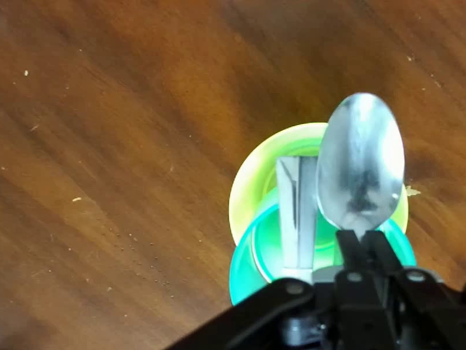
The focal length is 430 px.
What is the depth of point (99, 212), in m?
0.341
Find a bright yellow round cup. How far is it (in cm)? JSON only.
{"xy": [296, 141], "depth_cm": 27.9}
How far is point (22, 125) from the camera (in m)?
0.326
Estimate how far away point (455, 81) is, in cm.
31.1
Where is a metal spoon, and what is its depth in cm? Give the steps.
Pixel: (360, 154)
Edges: (318, 161), (404, 169)
Apparent size = sqrt((404 - 318)^2 + (169 - 161)^2) = 86 px
True size: about 3.4 cm
Distance from the camera = focal length * true size / apparent size = 430 * 3.4 / 86 = 17.0 cm
